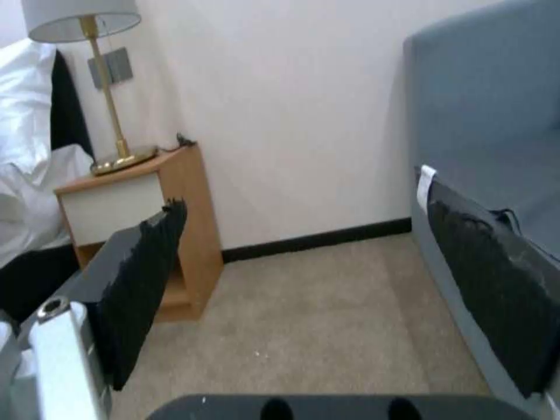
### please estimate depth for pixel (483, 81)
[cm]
From where the picture was taken, pixel (483, 81) is about 84.3 cm away.

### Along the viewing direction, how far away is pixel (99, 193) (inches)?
Seen from the camera, pixel (99, 193) lies at a depth of 36.3 in.

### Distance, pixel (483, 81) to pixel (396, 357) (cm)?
The distance of pixel (483, 81) from pixel (396, 357) is about 66.1 cm.

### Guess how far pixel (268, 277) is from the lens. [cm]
Along the camera's viewing axis, pixel (268, 277) is 113.3 cm out.

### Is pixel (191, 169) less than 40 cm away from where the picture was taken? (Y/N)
N

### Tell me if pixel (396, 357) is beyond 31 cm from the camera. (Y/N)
Y

